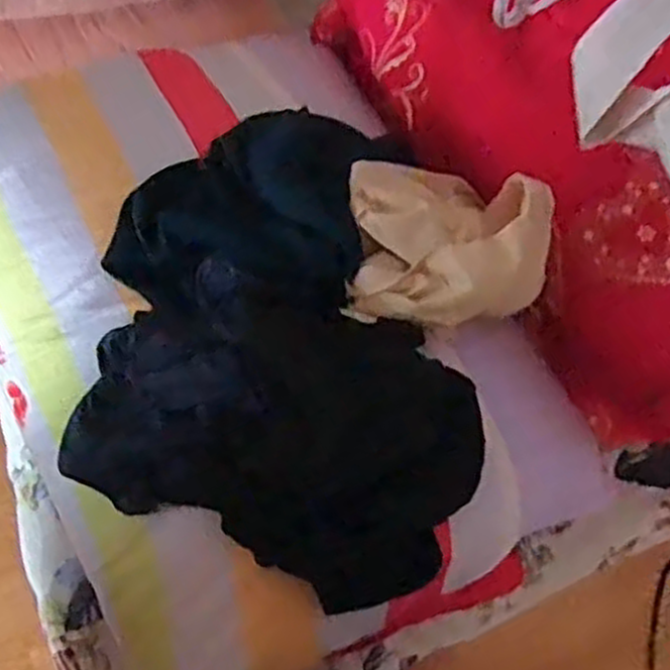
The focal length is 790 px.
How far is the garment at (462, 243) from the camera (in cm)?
68.3
